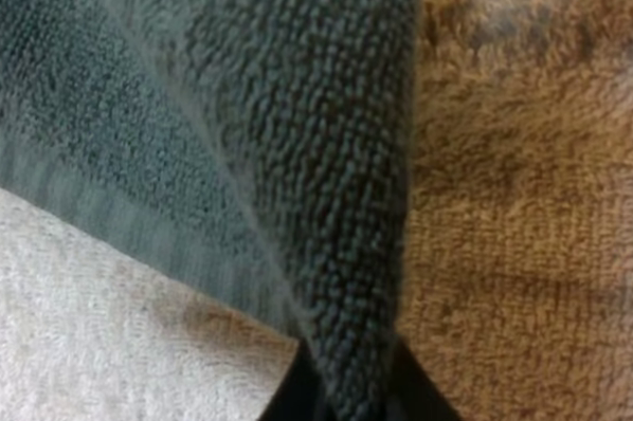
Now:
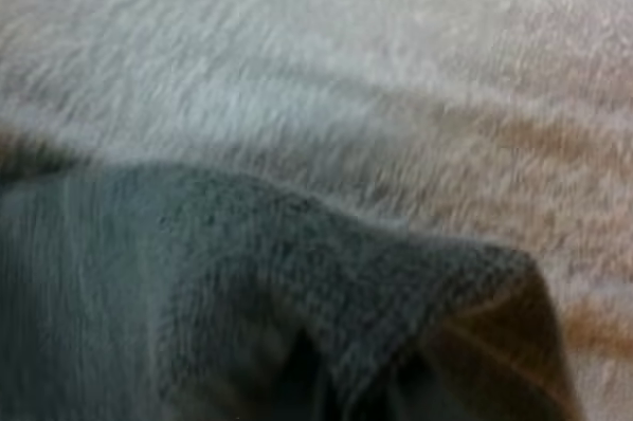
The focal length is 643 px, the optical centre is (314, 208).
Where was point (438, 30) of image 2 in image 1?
out of view
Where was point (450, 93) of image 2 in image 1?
out of view
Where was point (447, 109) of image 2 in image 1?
out of view
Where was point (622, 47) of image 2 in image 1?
out of view
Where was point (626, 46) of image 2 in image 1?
out of view
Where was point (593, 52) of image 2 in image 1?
out of view
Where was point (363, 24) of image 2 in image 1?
out of view
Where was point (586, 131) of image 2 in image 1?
out of view
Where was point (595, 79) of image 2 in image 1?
out of view
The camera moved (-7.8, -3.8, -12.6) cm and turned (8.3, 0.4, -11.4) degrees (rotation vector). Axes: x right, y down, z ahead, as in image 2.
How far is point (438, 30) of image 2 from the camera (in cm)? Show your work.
Same point in image 1: out of view, so can't triangulate
Depth ≈ 27.9 cm
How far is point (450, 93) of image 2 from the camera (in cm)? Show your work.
Same point in image 1: out of view, so can't triangulate
Depth ≈ 27.8 cm
